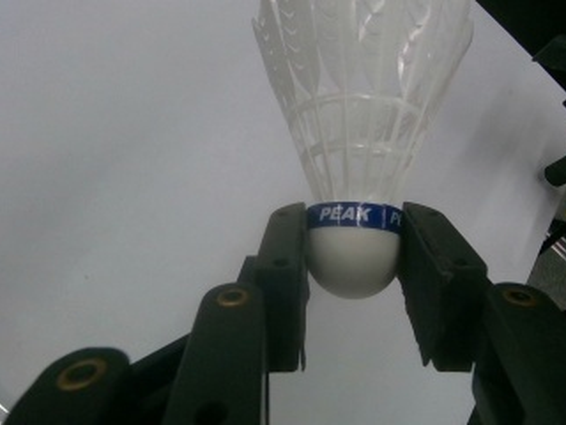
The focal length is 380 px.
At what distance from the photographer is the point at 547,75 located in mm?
435

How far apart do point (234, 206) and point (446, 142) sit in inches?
8.32

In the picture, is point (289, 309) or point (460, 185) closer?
point (289, 309)

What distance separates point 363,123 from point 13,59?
25.0cm

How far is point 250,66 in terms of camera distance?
0.30 m

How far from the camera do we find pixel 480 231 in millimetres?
322

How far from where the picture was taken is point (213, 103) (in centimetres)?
28.0

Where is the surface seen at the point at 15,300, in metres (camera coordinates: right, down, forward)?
(-0.135, 0.044, 0.205)

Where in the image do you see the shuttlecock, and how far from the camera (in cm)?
[358,131], 9.1 cm

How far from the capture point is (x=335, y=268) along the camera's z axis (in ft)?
0.31

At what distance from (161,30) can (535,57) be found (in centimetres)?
28.5

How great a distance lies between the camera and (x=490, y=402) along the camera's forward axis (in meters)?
0.07

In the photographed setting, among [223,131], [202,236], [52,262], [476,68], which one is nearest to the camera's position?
[52,262]

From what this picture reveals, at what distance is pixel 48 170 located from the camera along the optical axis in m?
0.23

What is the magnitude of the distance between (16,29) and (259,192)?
181 mm

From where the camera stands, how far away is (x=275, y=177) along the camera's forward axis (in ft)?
0.91

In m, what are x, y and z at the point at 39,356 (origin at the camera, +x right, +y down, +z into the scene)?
(-0.121, 0.072, 0.201)

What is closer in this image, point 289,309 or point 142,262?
point 289,309
